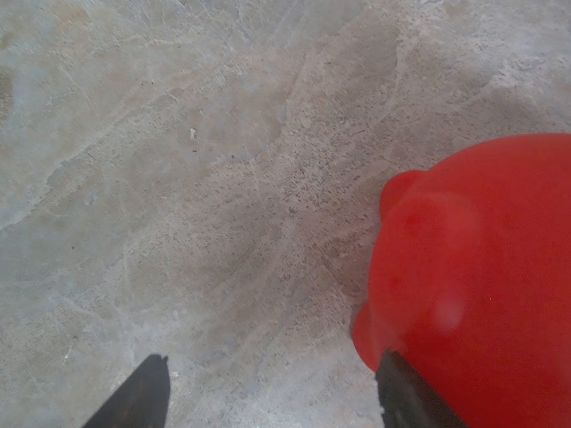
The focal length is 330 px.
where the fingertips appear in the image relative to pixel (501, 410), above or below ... above
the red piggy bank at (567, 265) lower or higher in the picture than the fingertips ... higher
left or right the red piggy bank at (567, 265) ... right
